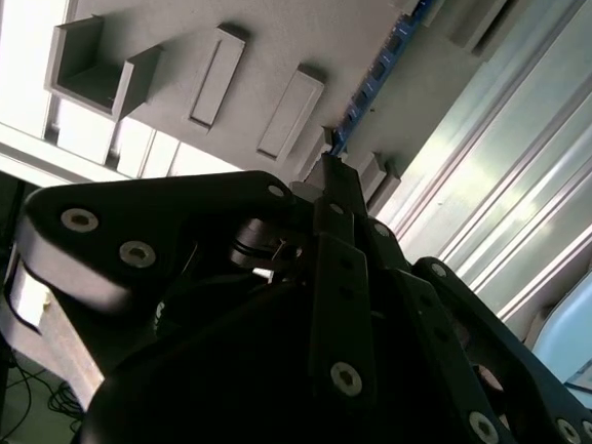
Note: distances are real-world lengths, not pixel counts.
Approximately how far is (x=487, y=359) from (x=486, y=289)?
0.237 meters

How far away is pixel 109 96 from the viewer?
0.213 meters

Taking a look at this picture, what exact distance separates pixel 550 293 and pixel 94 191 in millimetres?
334

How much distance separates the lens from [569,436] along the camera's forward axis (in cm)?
7.7

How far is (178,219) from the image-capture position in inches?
3.42

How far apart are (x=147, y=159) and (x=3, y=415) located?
1945mm

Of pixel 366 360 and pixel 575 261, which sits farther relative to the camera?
pixel 575 261

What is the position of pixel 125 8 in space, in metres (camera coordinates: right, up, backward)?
(-0.089, 0.112, -0.209)

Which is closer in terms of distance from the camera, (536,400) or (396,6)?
(536,400)

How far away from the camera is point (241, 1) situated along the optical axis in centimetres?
20.5

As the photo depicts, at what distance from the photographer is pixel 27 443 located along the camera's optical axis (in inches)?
69.55

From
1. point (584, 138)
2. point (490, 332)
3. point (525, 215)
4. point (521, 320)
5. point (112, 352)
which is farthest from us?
point (521, 320)

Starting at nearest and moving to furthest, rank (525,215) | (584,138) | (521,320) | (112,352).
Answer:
(112,352)
(584,138)
(525,215)
(521,320)

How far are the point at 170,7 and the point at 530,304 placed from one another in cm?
32.5

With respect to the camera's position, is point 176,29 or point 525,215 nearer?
point 176,29

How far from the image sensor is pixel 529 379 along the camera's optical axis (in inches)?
3.44

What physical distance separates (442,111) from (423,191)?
56 mm

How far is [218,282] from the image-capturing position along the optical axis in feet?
0.318

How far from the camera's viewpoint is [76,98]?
20.2cm

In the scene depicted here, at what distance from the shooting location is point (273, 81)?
0.745 ft

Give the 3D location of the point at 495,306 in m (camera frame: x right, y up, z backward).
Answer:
(0.159, -0.067, -0.321)

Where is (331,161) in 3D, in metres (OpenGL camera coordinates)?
(0.014, 0.024, -0.158)

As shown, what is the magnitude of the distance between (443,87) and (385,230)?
13.9cm
